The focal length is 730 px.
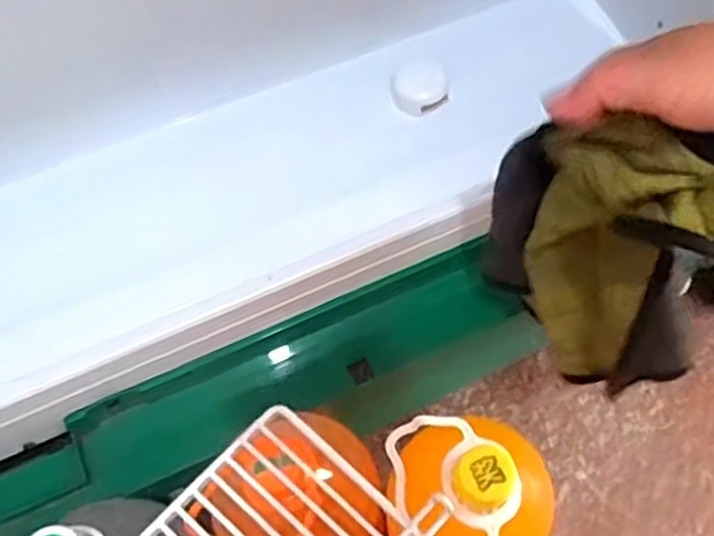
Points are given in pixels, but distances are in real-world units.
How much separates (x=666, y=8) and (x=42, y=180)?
0.456 m

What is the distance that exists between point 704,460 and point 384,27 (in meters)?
0.505

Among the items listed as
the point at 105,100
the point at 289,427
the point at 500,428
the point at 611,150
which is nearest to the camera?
the point at 611,150

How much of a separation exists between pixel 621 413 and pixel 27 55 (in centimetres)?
59.7

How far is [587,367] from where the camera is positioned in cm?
47.9

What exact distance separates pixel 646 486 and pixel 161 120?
541 millimetres

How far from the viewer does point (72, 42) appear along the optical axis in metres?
0.469

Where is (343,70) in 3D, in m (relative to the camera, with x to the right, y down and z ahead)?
(-0.009, -0.146, 0.557)

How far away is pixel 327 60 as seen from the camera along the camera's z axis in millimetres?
550

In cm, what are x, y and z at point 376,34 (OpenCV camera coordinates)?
(1.6, -17.1, 55.1)

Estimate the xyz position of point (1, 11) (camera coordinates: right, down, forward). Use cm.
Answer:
(-20.1, -14.5, 44.4)

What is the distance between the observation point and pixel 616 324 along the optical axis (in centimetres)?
43.5

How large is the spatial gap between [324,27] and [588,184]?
0.870 ft

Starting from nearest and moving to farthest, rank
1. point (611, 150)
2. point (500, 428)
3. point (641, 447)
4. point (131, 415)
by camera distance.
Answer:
point (611, 150)
point (500, 428)
point (131, 415)
point (641, 447)

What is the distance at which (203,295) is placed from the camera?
562 millimetres

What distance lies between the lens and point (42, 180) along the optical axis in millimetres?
503

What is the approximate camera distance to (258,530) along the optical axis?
0.361 meters

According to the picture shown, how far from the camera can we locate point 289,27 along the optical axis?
53.0 centimetres

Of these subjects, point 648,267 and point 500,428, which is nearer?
point 648,267

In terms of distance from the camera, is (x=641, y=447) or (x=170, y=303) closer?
(x=170, y=303)

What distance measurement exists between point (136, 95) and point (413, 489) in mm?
311

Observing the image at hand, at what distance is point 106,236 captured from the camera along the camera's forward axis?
1.741 feet

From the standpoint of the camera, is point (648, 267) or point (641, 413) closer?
point (648, 267)
